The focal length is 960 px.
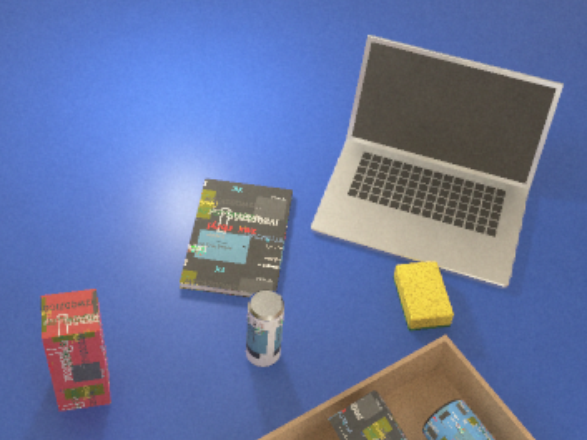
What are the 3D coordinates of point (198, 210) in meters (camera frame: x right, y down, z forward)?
(-0.162, -0.018, 1.645)

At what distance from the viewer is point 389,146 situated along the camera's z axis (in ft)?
5.775

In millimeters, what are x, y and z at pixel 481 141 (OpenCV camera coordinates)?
(334, -139, 1704)

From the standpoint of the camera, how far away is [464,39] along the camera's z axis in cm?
200.1

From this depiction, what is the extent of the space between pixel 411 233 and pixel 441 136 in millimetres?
198

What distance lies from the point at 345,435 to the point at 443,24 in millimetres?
1061

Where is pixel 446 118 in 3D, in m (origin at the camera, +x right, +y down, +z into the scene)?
(0.272, -0.180, 1.700)

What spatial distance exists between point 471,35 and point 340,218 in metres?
0.600

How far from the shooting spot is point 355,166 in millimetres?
1735

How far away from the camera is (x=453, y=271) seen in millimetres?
1602

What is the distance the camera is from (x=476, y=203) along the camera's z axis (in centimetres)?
169.6

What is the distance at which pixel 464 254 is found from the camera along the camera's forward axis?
5.324ft

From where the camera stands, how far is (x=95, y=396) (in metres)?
1.398

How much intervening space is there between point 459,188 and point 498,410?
0.463 metres

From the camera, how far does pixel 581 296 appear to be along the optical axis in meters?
1.598

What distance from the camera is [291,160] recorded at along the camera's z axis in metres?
1.752
